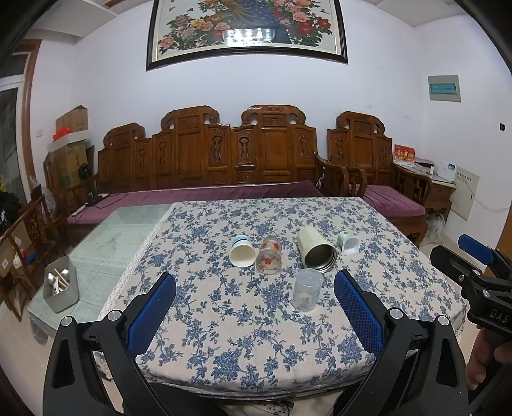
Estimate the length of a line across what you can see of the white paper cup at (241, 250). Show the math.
True size ≈ 6.9 cm
Endpoints: (231, 248), (256, 254)
Size in pixels = √((256 - 231)² + (254 - 248)²) = 26 px
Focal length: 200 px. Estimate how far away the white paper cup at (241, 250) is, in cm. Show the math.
Distance = focal length · true size / size in pixels = 200 · 6.9 / 26 = 53.1 cm
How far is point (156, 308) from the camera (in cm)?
8.5
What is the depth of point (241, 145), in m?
1.51
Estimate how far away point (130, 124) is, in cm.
141.5
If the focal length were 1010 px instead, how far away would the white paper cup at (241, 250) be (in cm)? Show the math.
Distance = focal length · true size / size in pixels = 1010 · 6.9 / 26 = 268.0 cm
